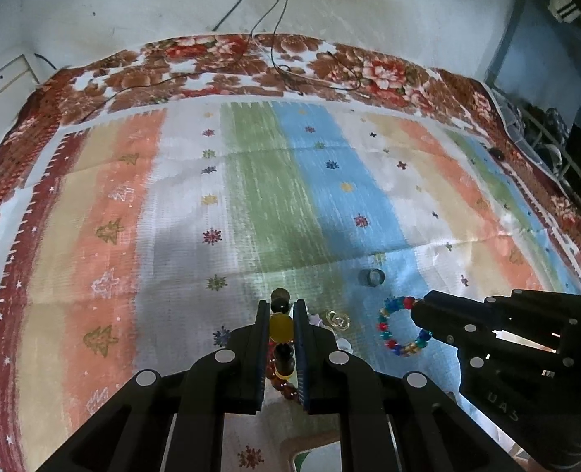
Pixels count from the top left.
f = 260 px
Find the distance between the striped cloth located at 177,231 and the camera. In centimetres, please.
27.6 cm
Find the distance between the point at 114,308 and the camera. In centimetres, please.
20.8 cm
Find the distance between the point at 428,236 and the camera. In centimetres, please.
33.7 cm
Find the distance between the point at 328,281 and the camera. In centimetres, please.
27.2 cm
